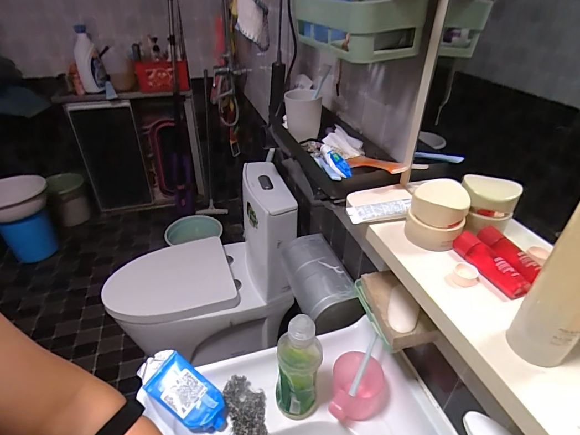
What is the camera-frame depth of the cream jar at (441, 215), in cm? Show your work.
Edge pixels: (447, 178), (428, 250)
Physical size parallel to the image plane ≈ 9.0 cm
Size in pixels = sqrt((447 - 428)^2 + (250 - 178)^2) = 74 px
Focal length ≈ 340 px
Depth = focal length * physical size / size in pixels = 340 * 9.0 / 74 = 41.4 cm
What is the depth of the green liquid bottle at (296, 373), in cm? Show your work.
Edge pixels: (301, 313), (297, 420)
Physical size parallel to the image plane ≈ 17.7 cm
Size in pixels = sqrt((301 - 297)^2 + (420 - 313)^2) = 107 px
Depth = focal length * physical size / size in pixels = 340 * 17.7 / 107 = 56.2 cm
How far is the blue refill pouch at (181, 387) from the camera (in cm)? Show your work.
Edge pixels: (136, 396), (223, 397)
Physical size parallel to the image plane ≈ 15.4 cm
Size in pixels = sqrt((223 - 136)^2 + (397 - 396)^2) = 87 px
Depth = focal length * physical size / size in pixels = 340 * 15.4 / 87 = 60.2 cm
